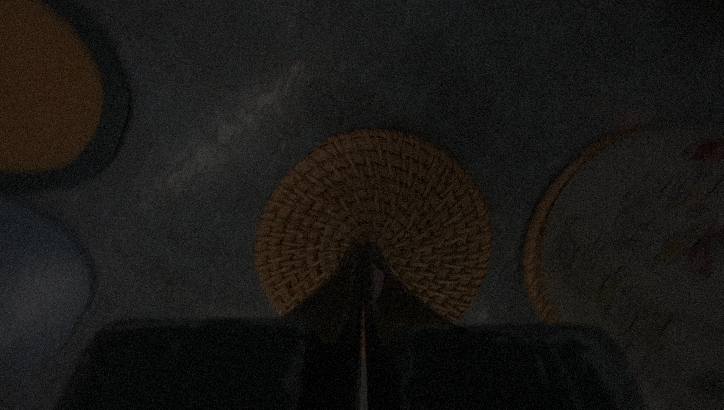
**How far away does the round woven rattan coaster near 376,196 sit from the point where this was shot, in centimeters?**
about 14.3 centimetres

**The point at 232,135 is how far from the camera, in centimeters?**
about 14.1 centimetres

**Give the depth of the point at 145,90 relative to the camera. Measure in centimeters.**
about 13.4 centimetres

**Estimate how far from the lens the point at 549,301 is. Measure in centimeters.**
about 16.5 centimetres

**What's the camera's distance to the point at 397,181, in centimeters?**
about 14.2 centimetres

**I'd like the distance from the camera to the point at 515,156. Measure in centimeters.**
about 15.5 centimetres

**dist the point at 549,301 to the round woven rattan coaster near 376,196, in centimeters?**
about 9.4 centimetres

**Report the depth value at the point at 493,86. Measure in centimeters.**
about 14.6 centimetres

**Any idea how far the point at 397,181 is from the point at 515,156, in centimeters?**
about 5.3 centimetres

